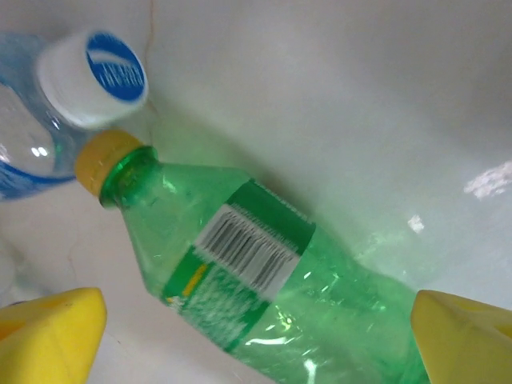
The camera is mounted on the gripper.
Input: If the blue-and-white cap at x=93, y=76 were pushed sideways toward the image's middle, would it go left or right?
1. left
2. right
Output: 2. right
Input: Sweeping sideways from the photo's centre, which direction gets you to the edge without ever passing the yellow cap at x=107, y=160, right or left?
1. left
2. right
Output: 2. right
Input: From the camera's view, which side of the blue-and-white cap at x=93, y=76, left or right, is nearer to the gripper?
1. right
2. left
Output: 1. right
